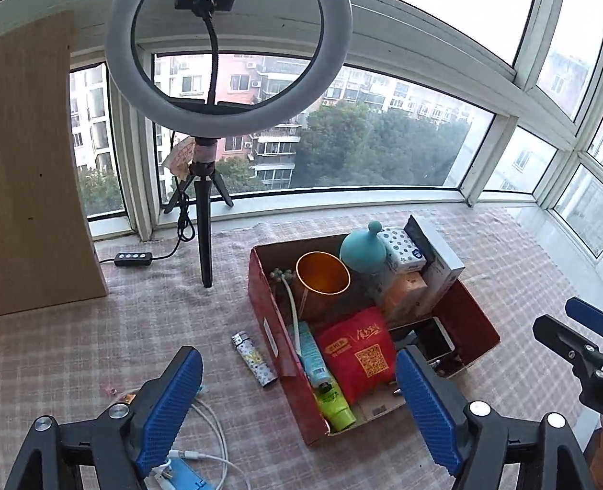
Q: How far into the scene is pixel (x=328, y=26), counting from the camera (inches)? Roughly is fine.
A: 9 inches
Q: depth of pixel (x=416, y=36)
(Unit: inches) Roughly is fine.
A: 15 inches
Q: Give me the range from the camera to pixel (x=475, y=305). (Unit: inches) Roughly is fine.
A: 15 inches
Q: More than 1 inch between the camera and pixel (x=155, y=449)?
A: yes
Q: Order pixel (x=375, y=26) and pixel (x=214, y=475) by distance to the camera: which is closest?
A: pixel (x=214, y=475)
